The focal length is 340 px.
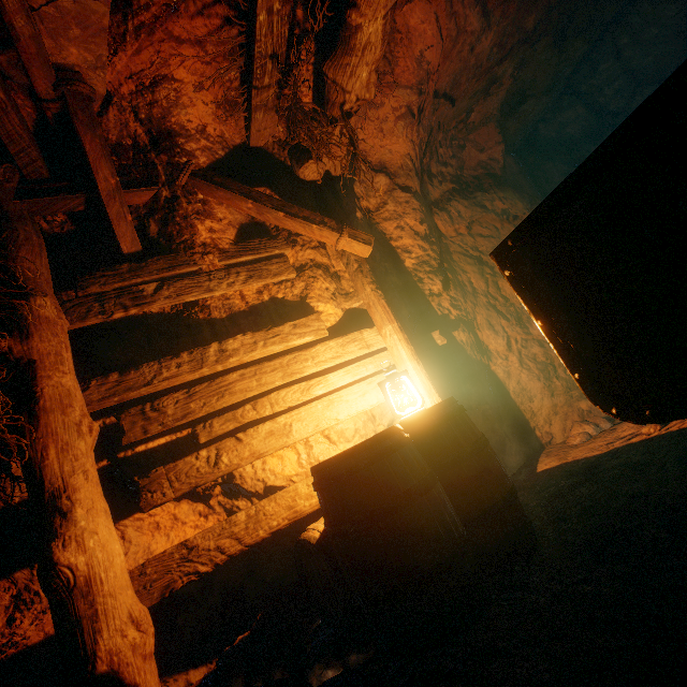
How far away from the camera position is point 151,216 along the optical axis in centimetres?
321

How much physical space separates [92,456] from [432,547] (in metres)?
2.17

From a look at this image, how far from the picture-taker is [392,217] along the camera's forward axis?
430 cm

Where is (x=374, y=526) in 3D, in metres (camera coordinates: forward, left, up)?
(1.69, -0.15, -0.90)

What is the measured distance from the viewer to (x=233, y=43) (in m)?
2.76

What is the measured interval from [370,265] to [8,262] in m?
2.96

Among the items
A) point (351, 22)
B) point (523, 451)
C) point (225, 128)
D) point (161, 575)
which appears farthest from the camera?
point (523, 451)

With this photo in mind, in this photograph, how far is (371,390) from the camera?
10.4 feet

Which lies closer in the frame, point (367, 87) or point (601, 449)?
point (367, 87)

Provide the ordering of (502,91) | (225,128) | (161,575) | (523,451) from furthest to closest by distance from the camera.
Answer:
(502,91)
(523,451)
(225,128)
(161,575)

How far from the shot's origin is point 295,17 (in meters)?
2.90

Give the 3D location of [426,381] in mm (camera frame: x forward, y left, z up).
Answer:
(3064, -742, -340)

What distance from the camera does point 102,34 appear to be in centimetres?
243

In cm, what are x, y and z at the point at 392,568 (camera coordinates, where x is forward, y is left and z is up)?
(163, -23, -107)

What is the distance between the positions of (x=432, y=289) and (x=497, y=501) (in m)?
2.65

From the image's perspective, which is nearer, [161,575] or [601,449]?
[161,575]

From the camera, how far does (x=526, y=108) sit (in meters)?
5.32

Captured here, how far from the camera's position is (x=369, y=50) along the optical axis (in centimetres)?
266

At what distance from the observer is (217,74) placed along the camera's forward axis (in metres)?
2.94

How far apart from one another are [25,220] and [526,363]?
5.34 meters

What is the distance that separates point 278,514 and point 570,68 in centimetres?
716

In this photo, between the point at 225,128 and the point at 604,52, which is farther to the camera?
the point at 604,52

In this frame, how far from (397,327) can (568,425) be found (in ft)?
9.19
